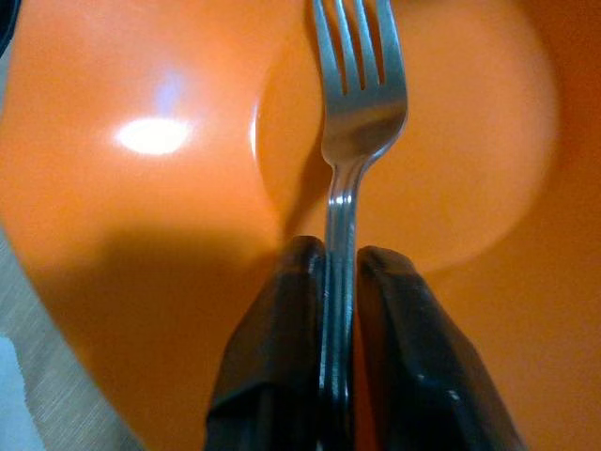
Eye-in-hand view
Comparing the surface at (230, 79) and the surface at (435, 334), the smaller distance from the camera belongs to the surface at (435, 334).
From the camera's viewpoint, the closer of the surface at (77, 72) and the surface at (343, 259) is the surface at (343, 259).
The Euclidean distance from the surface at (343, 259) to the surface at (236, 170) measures 0.067 metres.
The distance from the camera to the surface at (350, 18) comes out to 0.121 metres.
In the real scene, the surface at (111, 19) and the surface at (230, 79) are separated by 0.042 metres, point to point.
